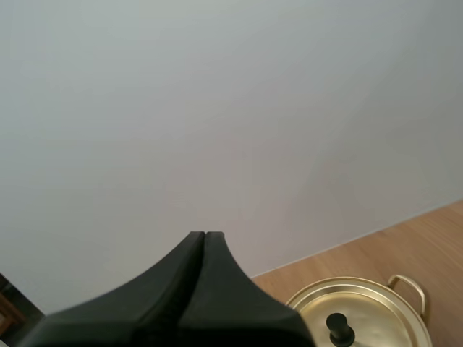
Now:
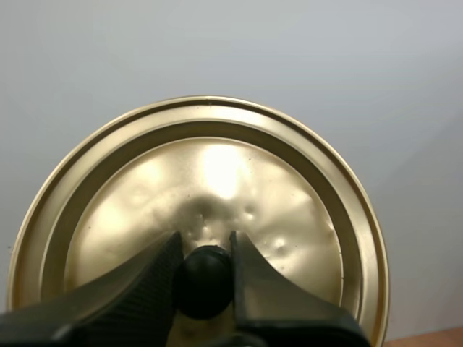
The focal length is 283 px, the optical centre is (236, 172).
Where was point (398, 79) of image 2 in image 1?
out of view
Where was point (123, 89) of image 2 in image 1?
out of view
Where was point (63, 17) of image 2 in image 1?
out of view
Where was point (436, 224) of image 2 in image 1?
out of view
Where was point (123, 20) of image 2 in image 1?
out of view
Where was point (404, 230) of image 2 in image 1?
out of view
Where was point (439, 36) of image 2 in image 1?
out of view
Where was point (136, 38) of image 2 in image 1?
out of view
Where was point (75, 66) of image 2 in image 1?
out of view
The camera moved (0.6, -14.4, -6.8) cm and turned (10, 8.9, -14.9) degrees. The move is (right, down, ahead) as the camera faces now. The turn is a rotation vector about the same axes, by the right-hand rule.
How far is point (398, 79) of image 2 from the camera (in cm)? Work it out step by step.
In image 1: out of view, so can't triangulate
Estimated depth ≈ 48.7 cm
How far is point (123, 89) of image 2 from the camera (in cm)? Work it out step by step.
In image 1: out of view, so can't triangulate
Estimated depth ≈ 42.2 cm
